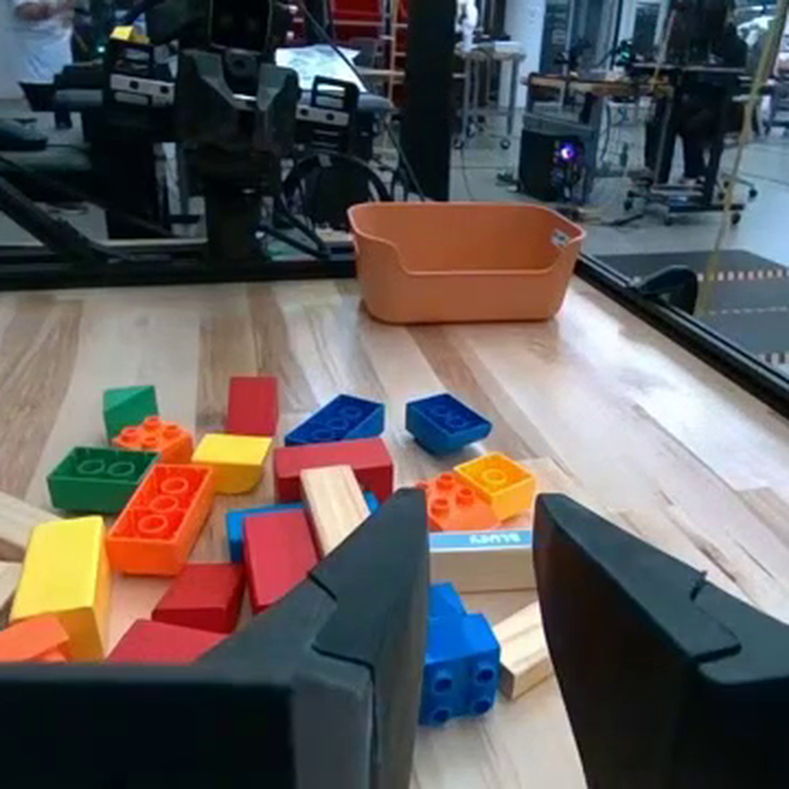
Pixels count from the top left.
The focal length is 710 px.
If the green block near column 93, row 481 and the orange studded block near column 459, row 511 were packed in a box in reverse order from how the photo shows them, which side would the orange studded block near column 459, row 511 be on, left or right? left
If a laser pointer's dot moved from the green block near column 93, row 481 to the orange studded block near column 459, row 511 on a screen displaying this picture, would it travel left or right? right
